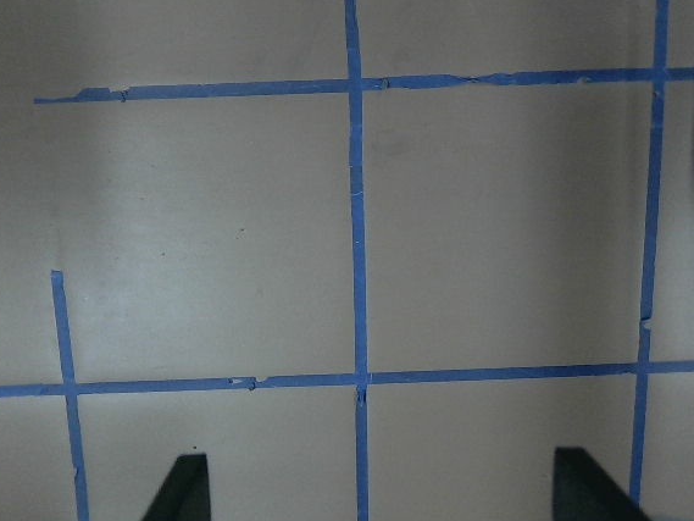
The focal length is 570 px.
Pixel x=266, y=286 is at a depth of 18.2 in.
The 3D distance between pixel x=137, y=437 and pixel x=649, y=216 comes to 18.2 in.
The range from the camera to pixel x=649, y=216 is 18.2 in.
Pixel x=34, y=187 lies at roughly 17.5 in from the camera.
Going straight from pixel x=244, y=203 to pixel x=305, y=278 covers 3.1 in.
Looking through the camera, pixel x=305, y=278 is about 18.2 in away.
